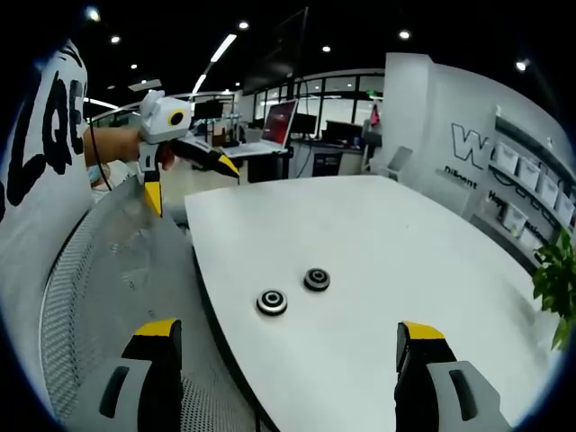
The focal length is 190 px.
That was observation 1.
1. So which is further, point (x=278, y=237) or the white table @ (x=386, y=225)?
The white table @ (x=386, y=225)
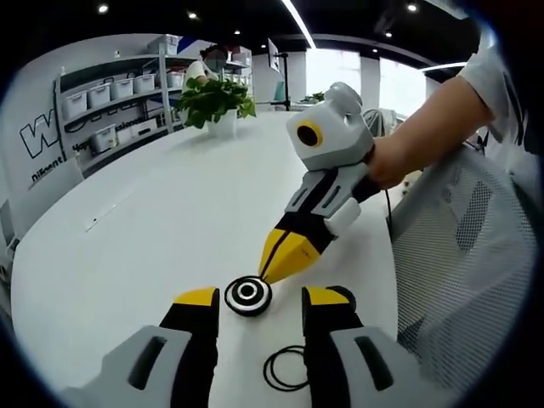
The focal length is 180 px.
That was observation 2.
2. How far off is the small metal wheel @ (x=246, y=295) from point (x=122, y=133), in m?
Around 2.501 metres
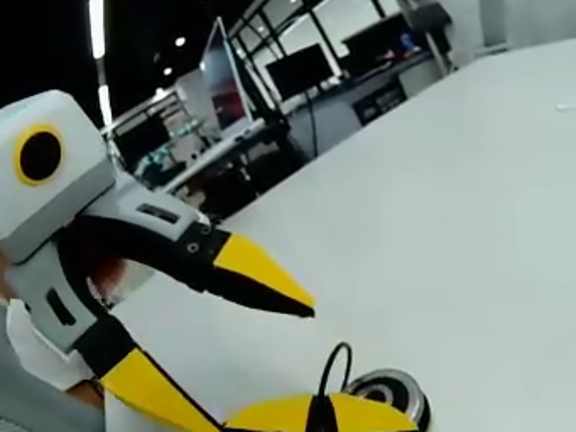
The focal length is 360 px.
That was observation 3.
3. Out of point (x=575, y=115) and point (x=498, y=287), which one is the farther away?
Point (x=575, y=115)
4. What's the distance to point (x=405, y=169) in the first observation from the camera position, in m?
Around 1.898 metres
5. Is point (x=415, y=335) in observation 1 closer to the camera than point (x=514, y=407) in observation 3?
Yes
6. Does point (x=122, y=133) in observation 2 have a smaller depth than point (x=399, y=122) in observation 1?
Yes
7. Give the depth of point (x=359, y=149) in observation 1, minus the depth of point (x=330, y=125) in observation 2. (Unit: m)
2.158 metres
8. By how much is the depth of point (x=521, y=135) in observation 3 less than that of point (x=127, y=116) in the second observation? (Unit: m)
1.438 metres
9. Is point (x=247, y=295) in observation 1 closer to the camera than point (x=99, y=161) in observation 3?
No
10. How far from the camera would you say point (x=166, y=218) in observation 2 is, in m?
Around 0.290 metres
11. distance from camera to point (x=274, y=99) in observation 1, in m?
Around 4.002 metres
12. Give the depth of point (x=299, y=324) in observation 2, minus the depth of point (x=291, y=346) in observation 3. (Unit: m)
-0.081 metres
